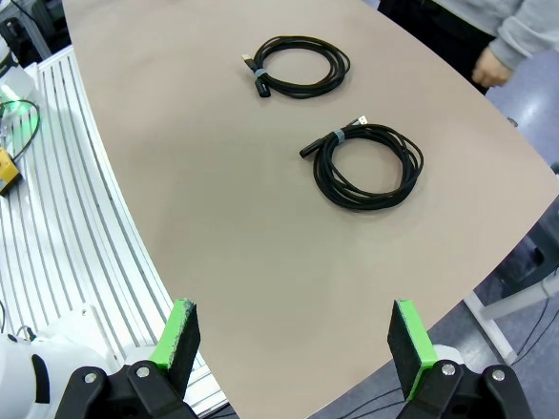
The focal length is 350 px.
is point column 156, row 230 nearer to camera compared to point column 395, row 373
Yes
distance point column 156, row 230 and point column 500, row 217
(Unit: inches)
18.2 inches
distance point column 500, row 334 and point column 482, row 256
(Unit: inches)
42.1 inches
